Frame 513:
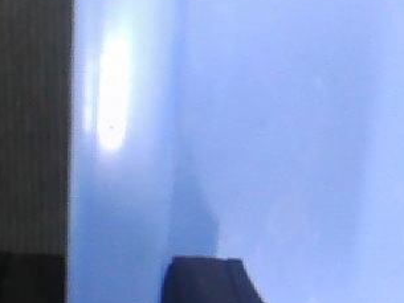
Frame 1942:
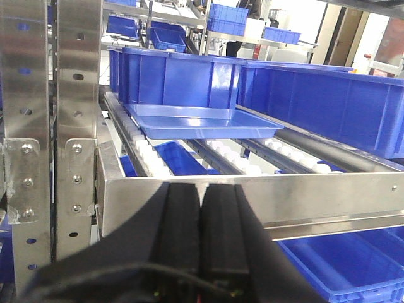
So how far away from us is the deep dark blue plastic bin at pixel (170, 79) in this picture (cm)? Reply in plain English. The distance between the camera and the deep dark blue plastic bin at pixel (170, 79) comes out to 81.8 centimetres.
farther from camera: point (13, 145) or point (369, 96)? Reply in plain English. Between point (13, 145) and point (369, 96), the object deeper in the scene is point (369, 96).
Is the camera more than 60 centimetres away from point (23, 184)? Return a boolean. False
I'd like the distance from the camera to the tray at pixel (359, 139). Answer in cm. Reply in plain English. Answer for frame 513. From the look of it, the tray at pixel (359, 139) is 14.8 centimetres from the camera.
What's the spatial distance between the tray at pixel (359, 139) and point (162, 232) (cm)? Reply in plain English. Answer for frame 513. The estimated distance from point (162, 232) to the tray at pixel (359, 139) is 6.8 centimetres.
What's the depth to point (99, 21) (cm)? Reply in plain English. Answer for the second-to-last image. Along the camera's viewing axis, point (99, 21) is 9.0 centimetres out.
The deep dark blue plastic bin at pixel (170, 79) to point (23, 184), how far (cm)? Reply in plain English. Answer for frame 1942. Between the deep dark blue plastic bin at pixel (170, 79) and point (23, 184), the distance is 49.4 centimetres.
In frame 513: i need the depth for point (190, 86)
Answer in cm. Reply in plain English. The camera is separated from point (190, 86) by 14.4 centimetres.
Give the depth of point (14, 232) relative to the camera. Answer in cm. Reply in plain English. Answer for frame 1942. The estimated depth of point (14, 232) from the camera is 42.4 centimetres.
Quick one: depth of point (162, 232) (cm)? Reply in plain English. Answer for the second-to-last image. The photo places point (162, 232) at a depth of 9.4 centimetres.
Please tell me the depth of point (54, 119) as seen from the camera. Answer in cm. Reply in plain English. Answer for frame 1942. The photo places point (54, 119) at a depth of 39.5 centimetres.
